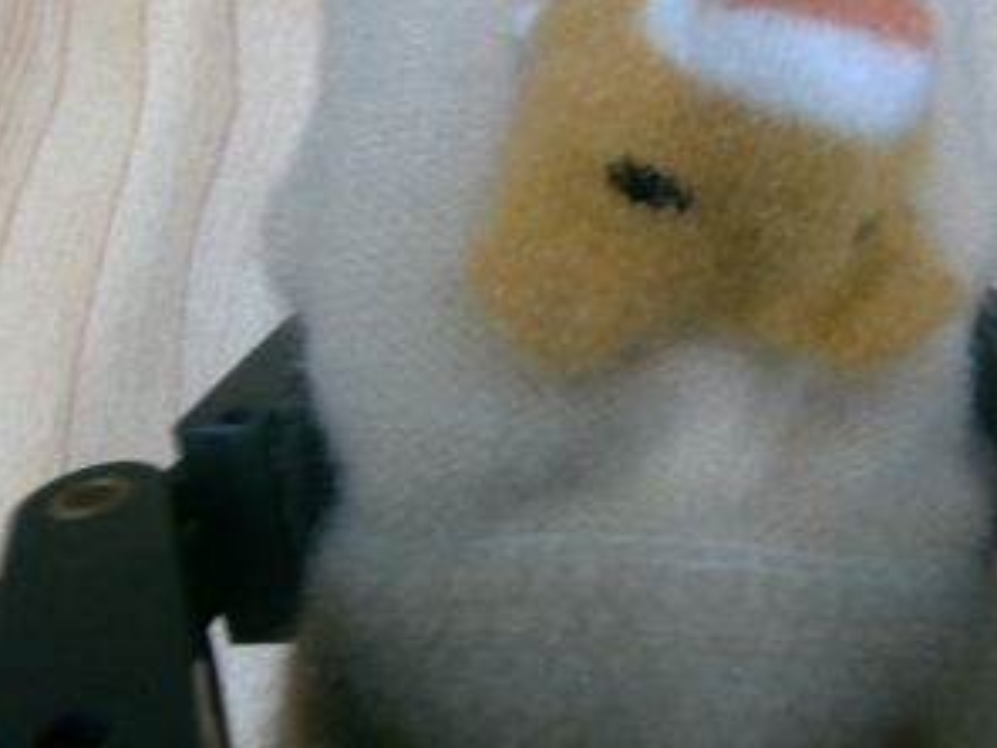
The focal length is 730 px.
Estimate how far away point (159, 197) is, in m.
0.107
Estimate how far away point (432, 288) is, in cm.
7.9
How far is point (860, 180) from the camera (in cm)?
7.9
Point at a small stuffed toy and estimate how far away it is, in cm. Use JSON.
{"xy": [645, 230], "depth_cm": 7.8}
